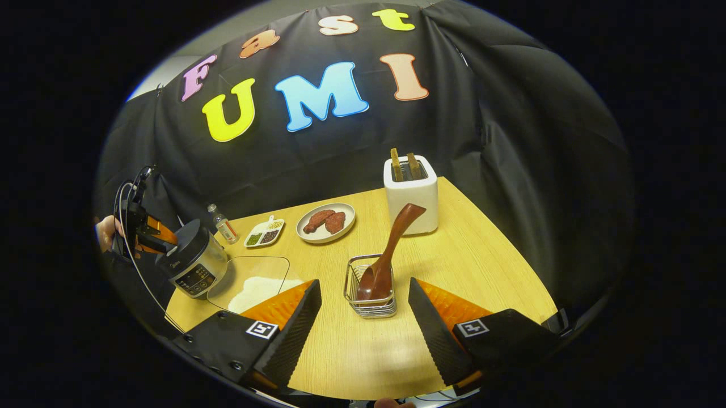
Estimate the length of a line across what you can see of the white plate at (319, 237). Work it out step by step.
True span ≈ 20.7 cm
Edge pixels: (297, 233), (355, 213)
Apparent span = √((355 − 297)² + (233 − 213)²) = 61 px
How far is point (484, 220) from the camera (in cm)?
43.0
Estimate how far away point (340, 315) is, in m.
0.294
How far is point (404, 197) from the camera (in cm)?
39.5
